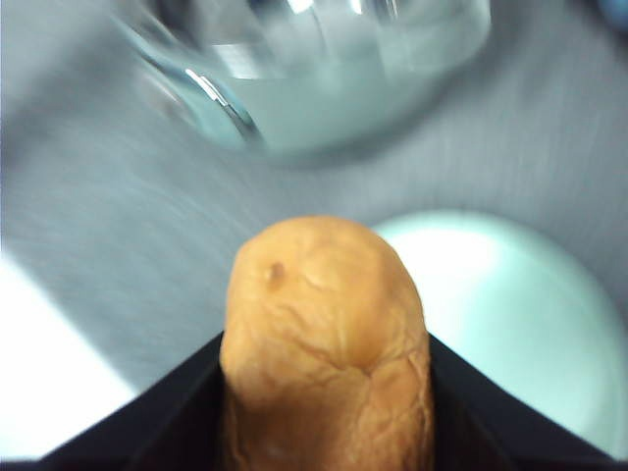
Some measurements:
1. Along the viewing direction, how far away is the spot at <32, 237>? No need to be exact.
388 millimeters
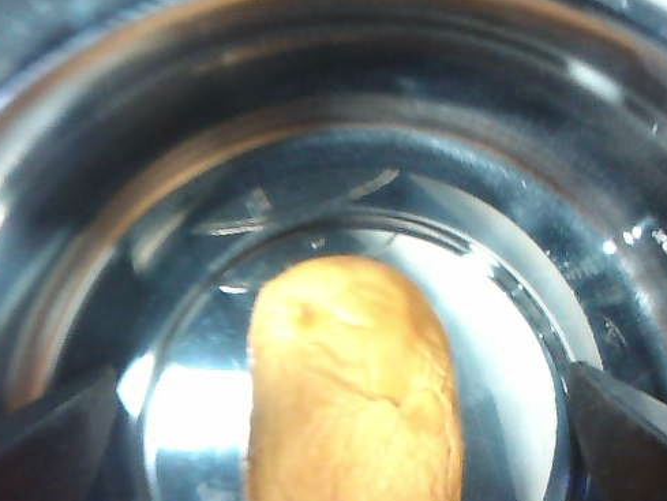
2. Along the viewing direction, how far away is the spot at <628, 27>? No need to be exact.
111 millimeters
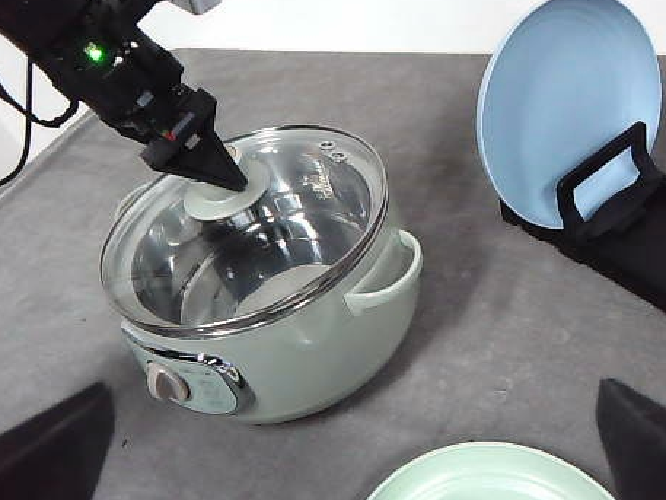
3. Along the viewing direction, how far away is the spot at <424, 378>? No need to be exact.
541 millimeters
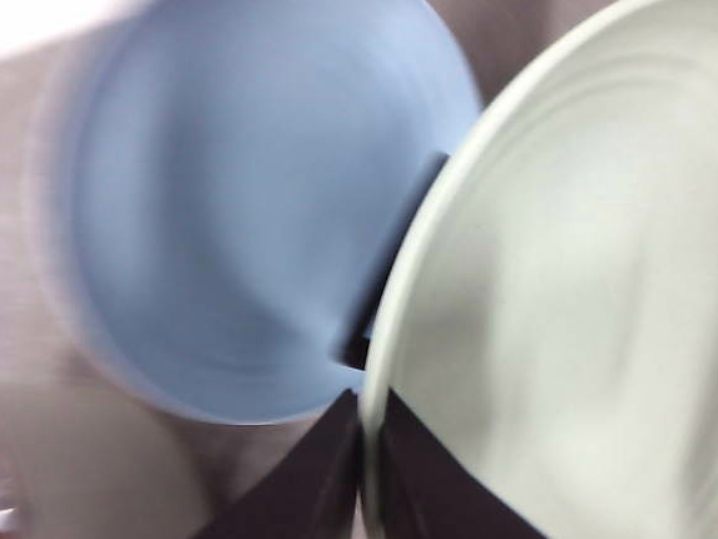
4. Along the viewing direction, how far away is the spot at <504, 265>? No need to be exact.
147 millimeters
